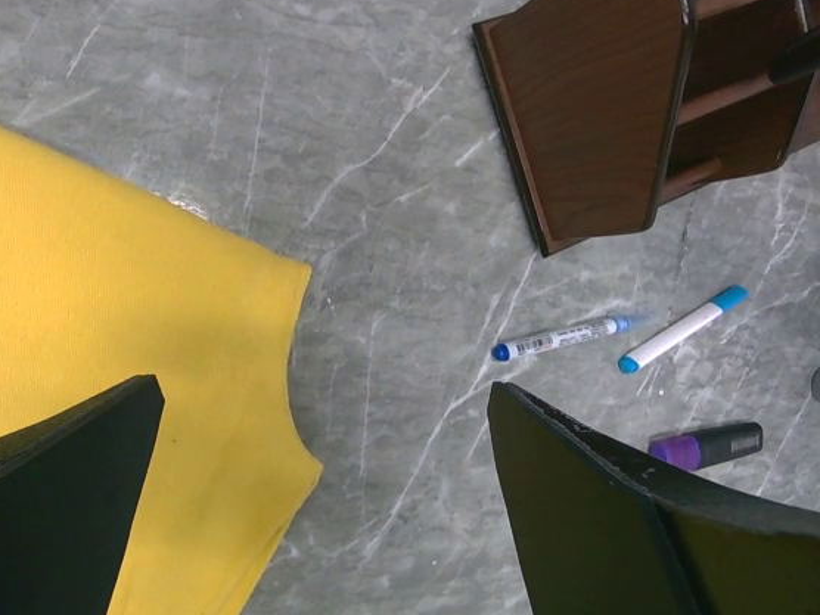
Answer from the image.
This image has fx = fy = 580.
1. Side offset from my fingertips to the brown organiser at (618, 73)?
131 mm right
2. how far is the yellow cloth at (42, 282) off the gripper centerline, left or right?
133 mm left
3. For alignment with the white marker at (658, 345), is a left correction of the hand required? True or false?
False
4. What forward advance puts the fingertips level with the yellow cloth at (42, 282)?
96 mm
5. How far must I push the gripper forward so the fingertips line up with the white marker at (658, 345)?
167 mm
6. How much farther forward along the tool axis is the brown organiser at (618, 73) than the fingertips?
181 mm
